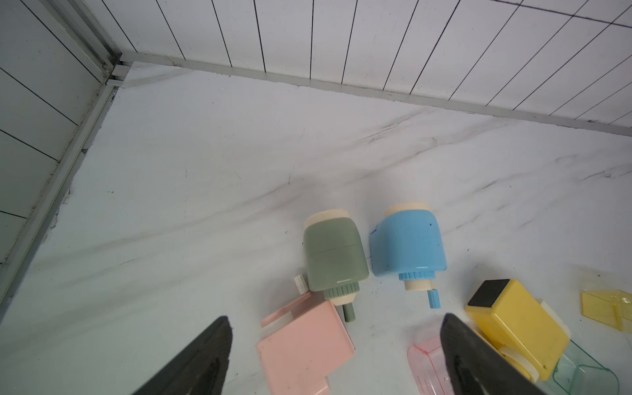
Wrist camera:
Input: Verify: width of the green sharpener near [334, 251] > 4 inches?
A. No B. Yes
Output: A. No
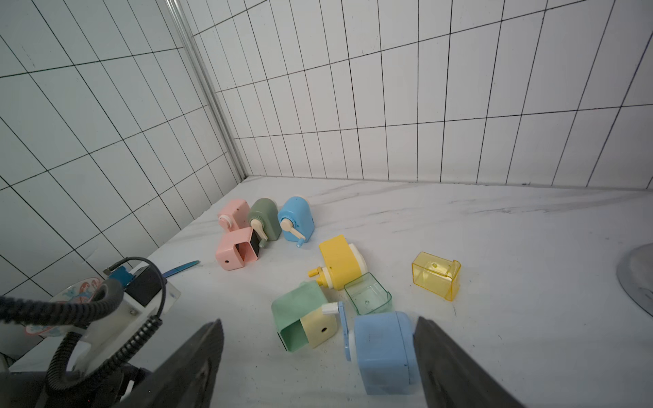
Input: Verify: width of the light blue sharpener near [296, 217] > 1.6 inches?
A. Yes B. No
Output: A. Yes
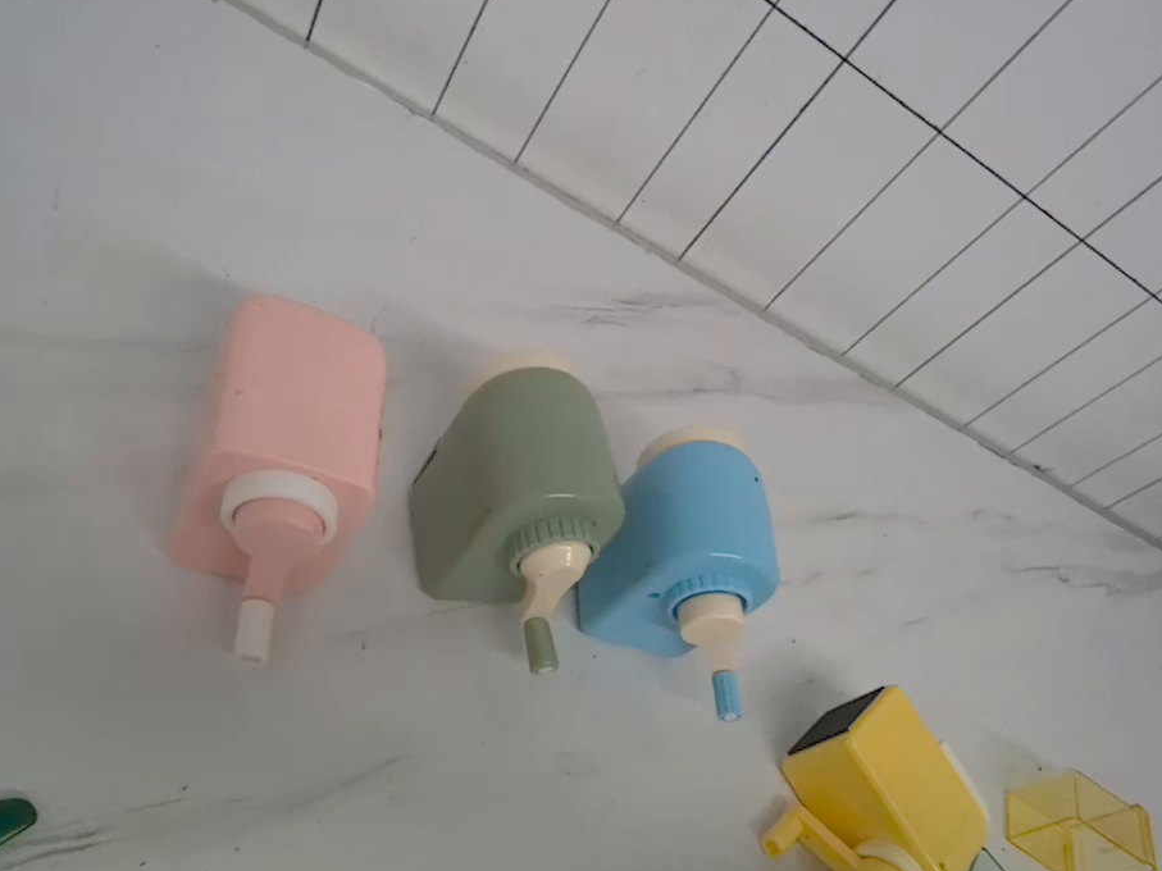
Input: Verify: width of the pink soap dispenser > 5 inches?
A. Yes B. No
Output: B. No
